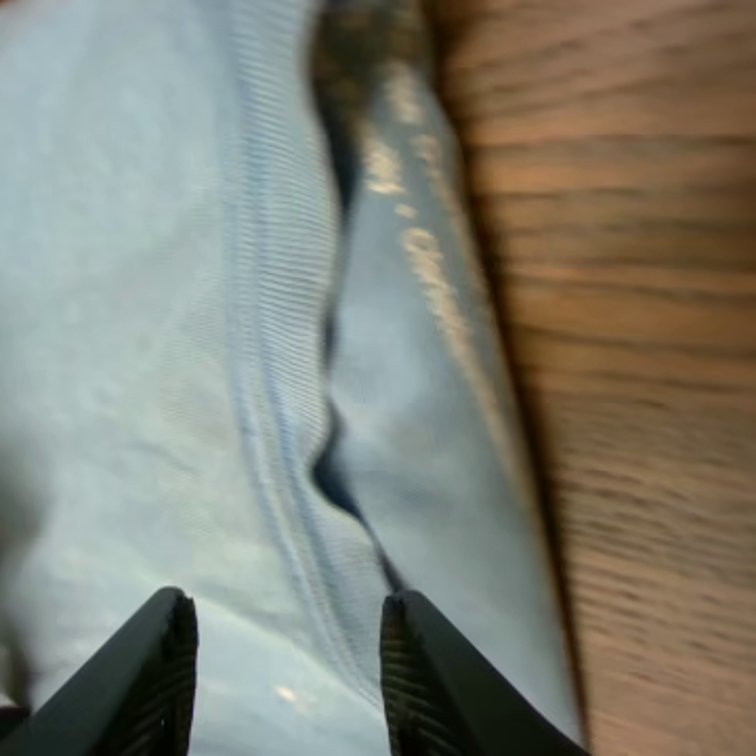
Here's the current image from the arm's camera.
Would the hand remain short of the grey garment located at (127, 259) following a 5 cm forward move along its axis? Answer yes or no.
Yes

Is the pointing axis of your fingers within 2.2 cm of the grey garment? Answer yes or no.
No

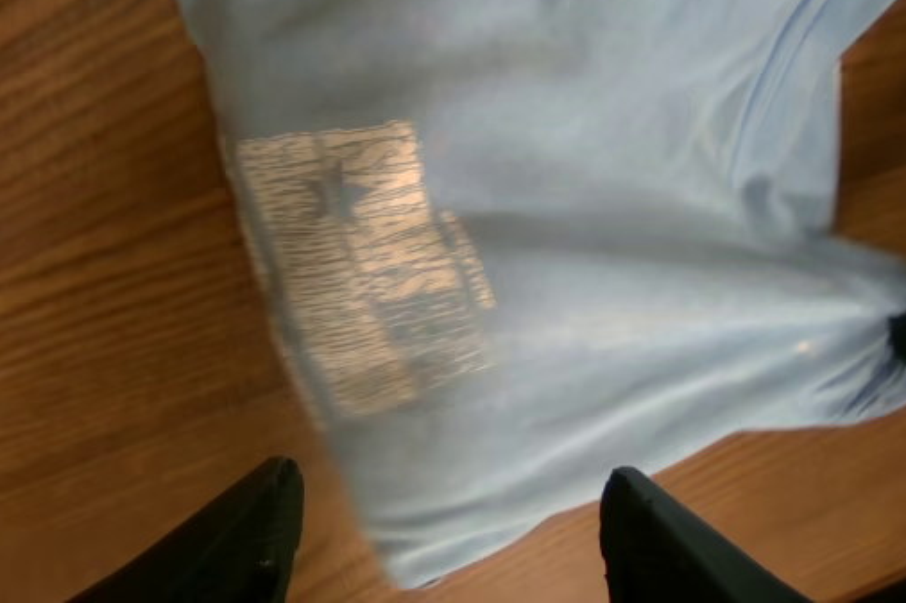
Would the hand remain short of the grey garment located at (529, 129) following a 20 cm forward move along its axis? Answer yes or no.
No

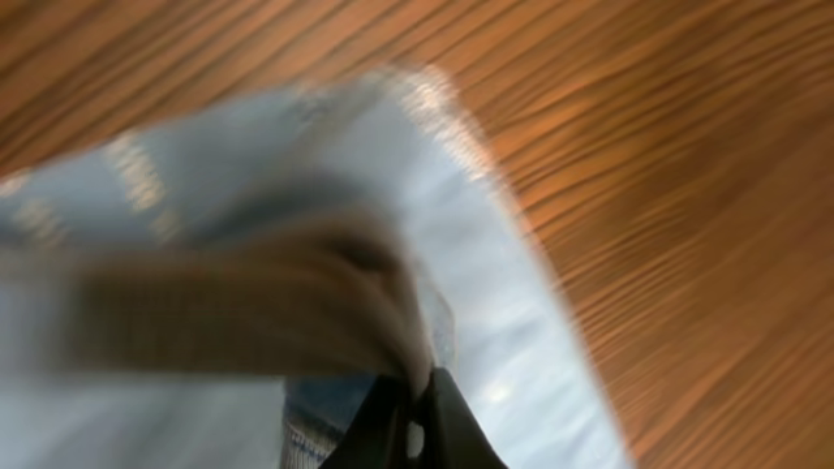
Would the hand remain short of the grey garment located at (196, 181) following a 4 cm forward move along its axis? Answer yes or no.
Yes

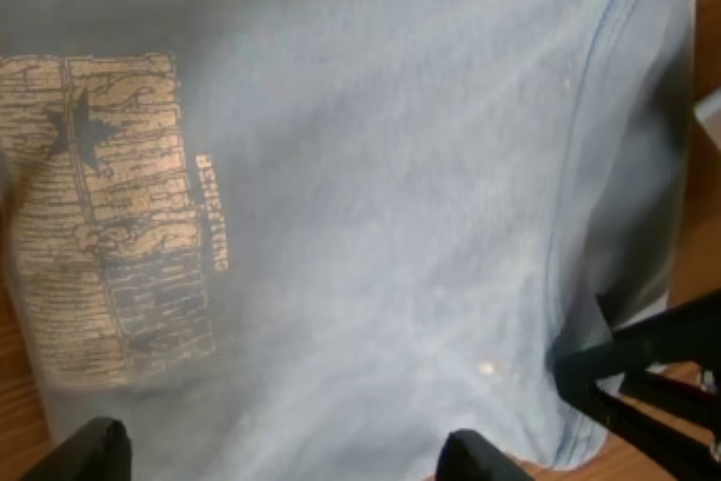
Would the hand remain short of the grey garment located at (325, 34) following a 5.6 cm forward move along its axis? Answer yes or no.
Yes

